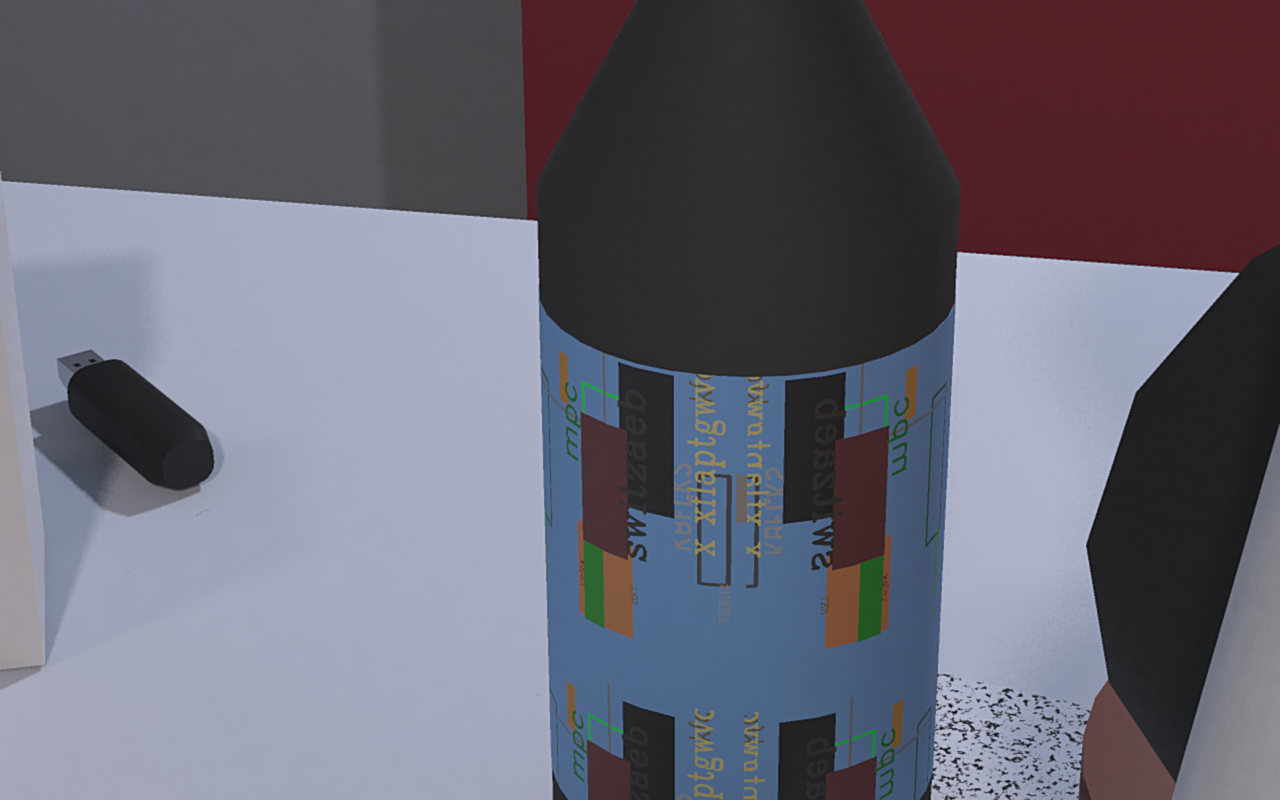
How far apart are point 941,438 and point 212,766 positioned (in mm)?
142

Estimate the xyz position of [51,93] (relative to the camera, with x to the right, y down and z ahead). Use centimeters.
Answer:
(-56.1, -29.2, 257.2)

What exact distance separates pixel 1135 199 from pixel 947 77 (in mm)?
171

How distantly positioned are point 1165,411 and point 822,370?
16.4 centimetres

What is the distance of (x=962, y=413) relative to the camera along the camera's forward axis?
0.567m

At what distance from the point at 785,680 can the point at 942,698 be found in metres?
0.088

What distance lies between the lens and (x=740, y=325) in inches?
14.21

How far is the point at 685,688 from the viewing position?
0.388 m

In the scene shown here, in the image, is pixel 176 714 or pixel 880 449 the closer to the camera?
pixel 880 449

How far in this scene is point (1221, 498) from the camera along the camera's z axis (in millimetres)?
192

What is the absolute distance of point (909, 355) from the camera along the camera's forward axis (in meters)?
0.373

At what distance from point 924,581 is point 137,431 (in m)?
0.202

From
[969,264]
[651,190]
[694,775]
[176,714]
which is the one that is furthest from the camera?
[969,264]

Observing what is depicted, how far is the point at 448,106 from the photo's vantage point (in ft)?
8.176

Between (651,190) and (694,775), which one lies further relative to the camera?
(694,775)

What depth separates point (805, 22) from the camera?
36.0 cm

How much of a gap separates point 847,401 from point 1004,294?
259 millimetres

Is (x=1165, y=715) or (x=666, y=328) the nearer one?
(x=1165, y=715)

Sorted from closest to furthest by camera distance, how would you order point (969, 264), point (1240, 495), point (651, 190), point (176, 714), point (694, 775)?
1. point (1240, 495)
2. point (651, 190)
3. point (694, 775)
4. point (176, 714)
5. point (969, 264)

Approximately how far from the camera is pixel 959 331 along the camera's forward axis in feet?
1.979

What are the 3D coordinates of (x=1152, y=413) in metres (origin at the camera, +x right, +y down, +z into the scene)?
(0.039, 0.001, 0.204)

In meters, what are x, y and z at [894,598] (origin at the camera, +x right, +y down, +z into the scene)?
(0.037, 0.029, 0.389)

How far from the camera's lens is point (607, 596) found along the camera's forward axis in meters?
0.389
